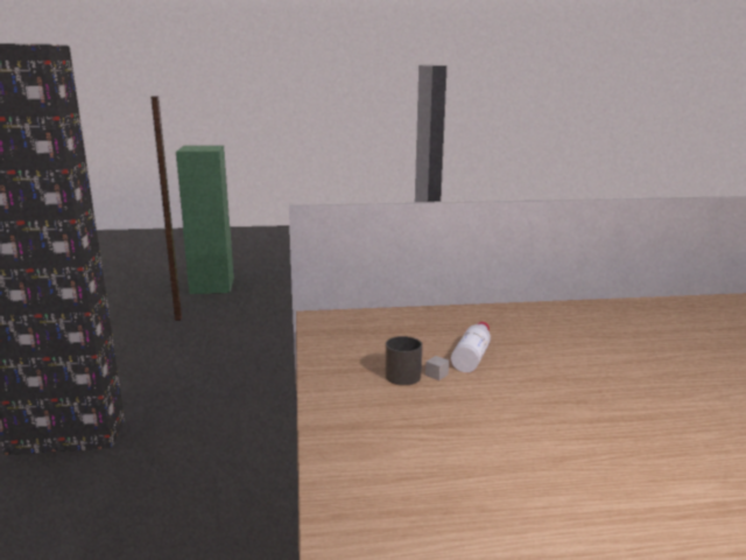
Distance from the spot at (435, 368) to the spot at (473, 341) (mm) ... 106 millimeters
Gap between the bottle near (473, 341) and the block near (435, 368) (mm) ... 22 millimeters
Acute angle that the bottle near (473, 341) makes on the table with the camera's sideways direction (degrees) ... 68°
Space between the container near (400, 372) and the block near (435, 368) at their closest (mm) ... 9 millimeters
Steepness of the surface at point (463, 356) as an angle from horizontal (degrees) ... 90°
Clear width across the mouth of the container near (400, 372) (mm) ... 65 millimeters
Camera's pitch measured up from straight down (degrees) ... 71°
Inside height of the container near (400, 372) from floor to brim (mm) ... 62 millimeters
